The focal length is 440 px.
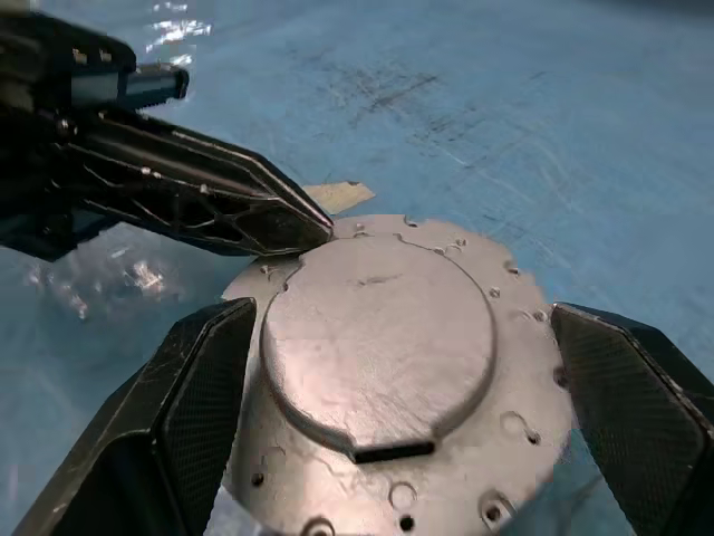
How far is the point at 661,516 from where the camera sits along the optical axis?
65 millimetres

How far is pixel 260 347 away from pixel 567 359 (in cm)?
6.8

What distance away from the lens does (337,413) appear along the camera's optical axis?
8.5cm

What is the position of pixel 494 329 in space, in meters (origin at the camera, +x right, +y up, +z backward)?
(0.031, -0.013, -0.096)

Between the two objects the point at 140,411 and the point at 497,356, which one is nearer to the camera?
the point at 140,411

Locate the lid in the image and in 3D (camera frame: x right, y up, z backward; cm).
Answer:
(379,335), at (0.6, -1.4, -9.7)

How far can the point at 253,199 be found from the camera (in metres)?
0.116

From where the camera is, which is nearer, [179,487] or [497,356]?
[179,487]

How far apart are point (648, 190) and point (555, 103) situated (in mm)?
78

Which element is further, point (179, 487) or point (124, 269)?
point (124, 269)

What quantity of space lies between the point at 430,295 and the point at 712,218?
148mm

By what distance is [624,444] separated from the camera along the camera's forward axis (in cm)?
7.4

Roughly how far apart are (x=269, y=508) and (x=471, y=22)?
1.136 feet

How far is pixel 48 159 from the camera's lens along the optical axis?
0.377 feet

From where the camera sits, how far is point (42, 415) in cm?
14.5

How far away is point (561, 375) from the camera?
0.093 m

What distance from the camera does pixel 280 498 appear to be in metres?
0.081

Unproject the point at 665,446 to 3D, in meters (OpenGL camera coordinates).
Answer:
(0.047, -0.026, -0.064)
